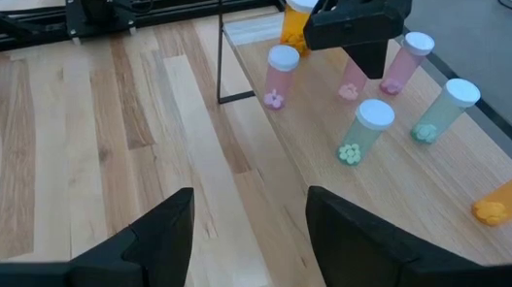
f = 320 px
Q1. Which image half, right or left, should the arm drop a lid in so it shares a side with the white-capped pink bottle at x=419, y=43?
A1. right

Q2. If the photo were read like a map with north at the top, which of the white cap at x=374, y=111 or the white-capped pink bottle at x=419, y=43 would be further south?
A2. the white cap

